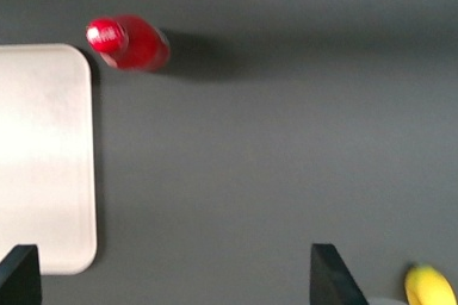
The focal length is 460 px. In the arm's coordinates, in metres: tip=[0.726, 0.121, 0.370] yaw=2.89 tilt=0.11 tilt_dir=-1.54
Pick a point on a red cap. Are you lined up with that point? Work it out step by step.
Red cap: pixel (106, 36)
Going straight down, the gripper lands at: (202, 134)
Error right in the picture ~ -0.068 m
Error up in the picture ~ 0.096 m
Picture right, in the arm's axes = (cos(yaw), sin(yaw)) = (cos(2.89), sin(2.89)) = (-0.969, 0.249)
Picture up, in the arm's axes = (-sin(yaw), cos(yaw)) = (-0.249, -0.969)
Move = error right * picture right + error up * picture up = -0.068 * (-0.969, 0.249) + 0.096 * (-0.249, -0.969) = (0.042, -0.110) m
New position = tip + move = (0.726, 0.121) + (0.042, -0.110) = (0.768, 0.011) m
Distance to move = sqrt(0.042**2 + (-0.110)**2) = 0.118 m
Lined up (within 0.02 m)? 0.118 >= 0.02, so no
